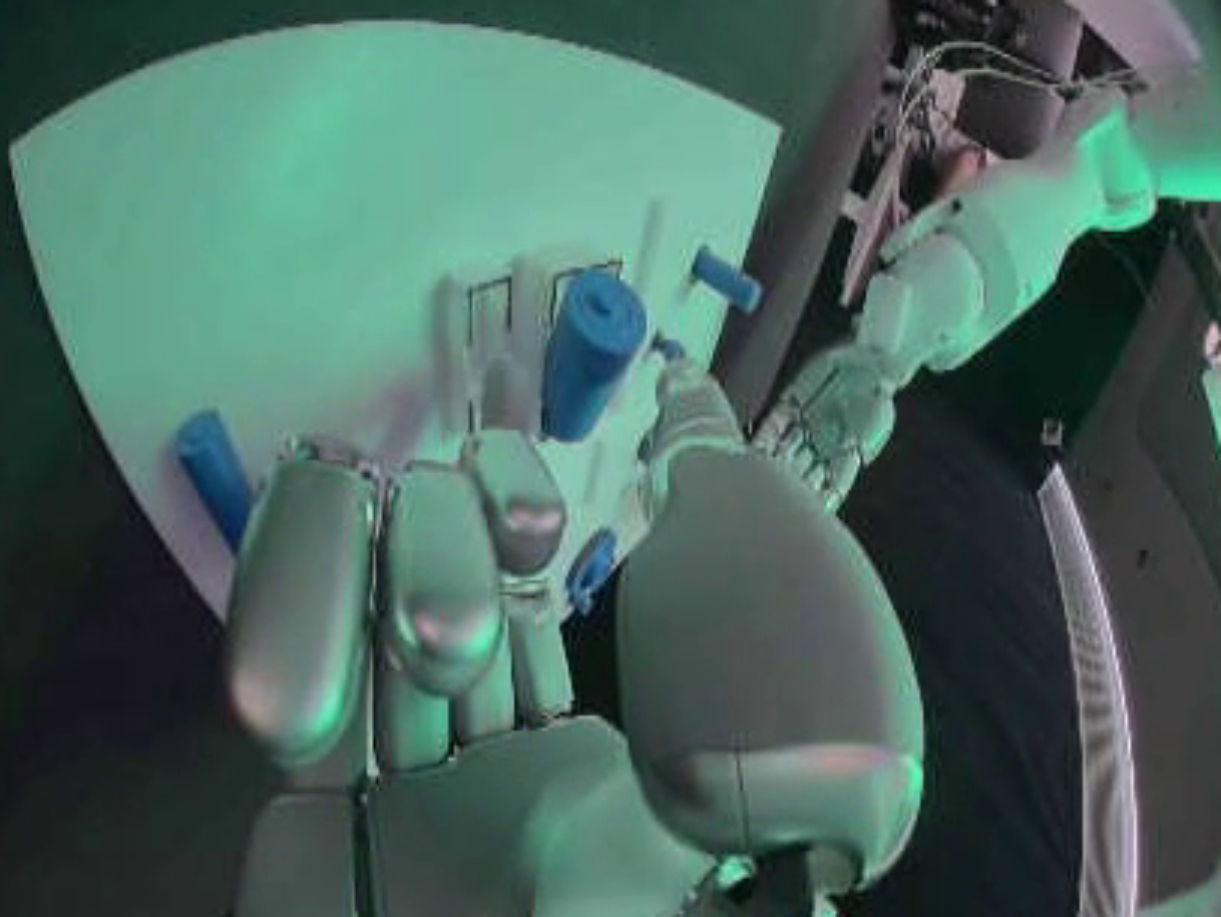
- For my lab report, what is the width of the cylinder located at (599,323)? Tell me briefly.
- Probably around 3.1 centimeters.
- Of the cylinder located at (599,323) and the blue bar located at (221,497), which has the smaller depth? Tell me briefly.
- The nearer one is the blue bar.
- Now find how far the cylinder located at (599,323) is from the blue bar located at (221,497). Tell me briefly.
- Looks like 13.0 centimeters.
